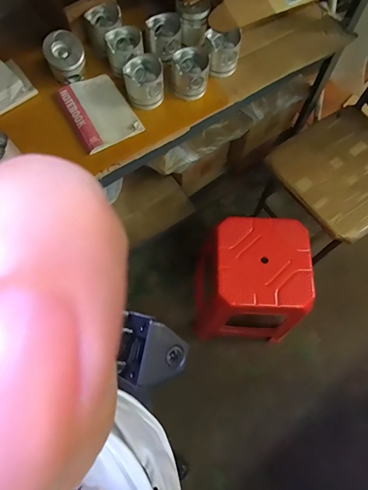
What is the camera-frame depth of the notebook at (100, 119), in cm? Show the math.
Edges: (80, 81), (116, 143)
Actual size parallel to the image plane ≈ 17.6 cm
Size in the image = √((116 - 80)² + (143 - 81)²) = 72 px
Focal length ≈ 330 px
Depth = focal length · actual size / size in the image = 330 · 17.6 / 72 = 80.7 cm
